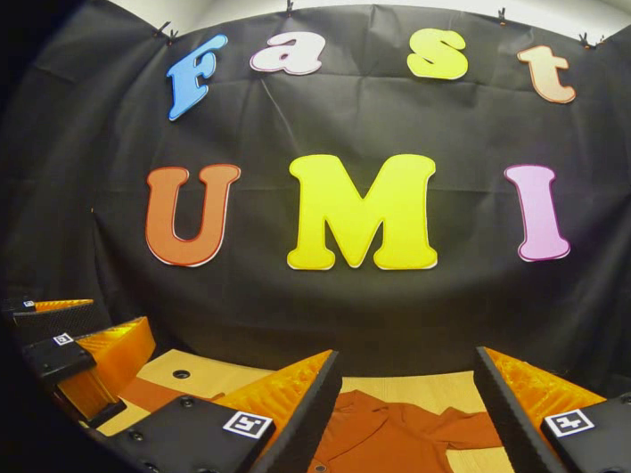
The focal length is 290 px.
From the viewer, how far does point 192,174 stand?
0.735 metres

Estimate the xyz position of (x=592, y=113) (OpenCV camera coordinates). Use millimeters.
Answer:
(935, -520, 567)

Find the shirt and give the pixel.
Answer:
[381, 469]

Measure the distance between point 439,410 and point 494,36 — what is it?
136.1 cm

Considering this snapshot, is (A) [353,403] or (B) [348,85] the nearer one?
(A) [353,403]

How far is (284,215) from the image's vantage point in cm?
73.1

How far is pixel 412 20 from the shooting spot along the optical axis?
703 mm

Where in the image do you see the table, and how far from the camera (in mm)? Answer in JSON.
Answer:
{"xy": [407, 387], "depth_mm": 619}

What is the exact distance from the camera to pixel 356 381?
2.243ft

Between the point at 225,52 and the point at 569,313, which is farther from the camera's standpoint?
the point at 225,52

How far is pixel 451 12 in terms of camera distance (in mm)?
679

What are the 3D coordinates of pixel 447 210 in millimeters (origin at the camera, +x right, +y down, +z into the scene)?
(331, -75, 665)

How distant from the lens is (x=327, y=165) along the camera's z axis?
0.719 metres

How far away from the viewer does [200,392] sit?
590 millimetres

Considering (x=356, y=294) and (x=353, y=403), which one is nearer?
(x=353, y=403)

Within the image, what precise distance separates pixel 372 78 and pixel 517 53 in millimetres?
581

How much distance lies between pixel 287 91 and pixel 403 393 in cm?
97.1

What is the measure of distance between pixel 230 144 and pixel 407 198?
0.505 metres

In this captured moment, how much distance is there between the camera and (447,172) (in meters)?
0.671
